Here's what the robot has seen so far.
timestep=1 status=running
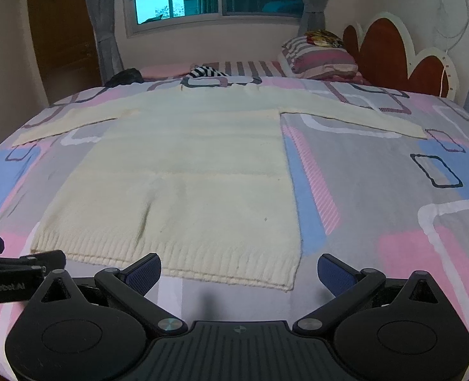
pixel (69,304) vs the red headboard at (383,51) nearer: Pixel (69,304).
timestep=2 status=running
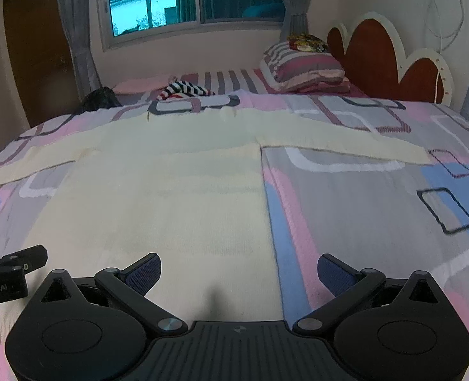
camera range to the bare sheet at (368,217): 0.294 meters.
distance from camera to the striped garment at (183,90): 1.051 meters.
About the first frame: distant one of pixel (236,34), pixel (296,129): Pixel (236,34).
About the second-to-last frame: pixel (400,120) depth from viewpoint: 0.500 meters.
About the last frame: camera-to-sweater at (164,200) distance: 0.327 meters.
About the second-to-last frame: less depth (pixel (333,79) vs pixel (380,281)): Pixel (380,281).
